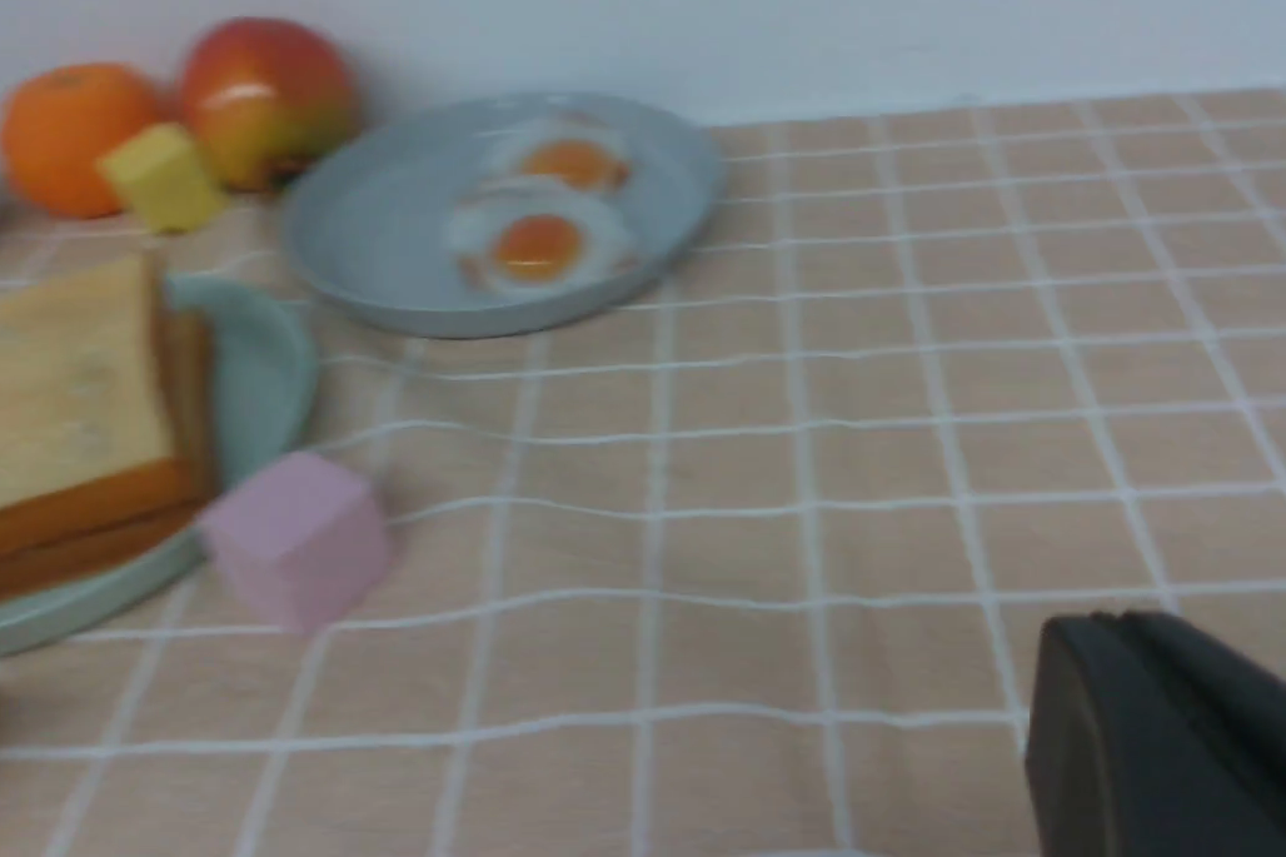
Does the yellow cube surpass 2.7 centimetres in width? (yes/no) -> yes
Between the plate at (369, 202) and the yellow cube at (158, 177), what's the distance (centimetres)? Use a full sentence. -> The distance of the plate at (369, 202) from the yellow cube at (158, 177) is about 8.9 centimetres.
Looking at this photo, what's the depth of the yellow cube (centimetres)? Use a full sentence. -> The distance from the camera to the yellow cube is 49.7 centimetres.
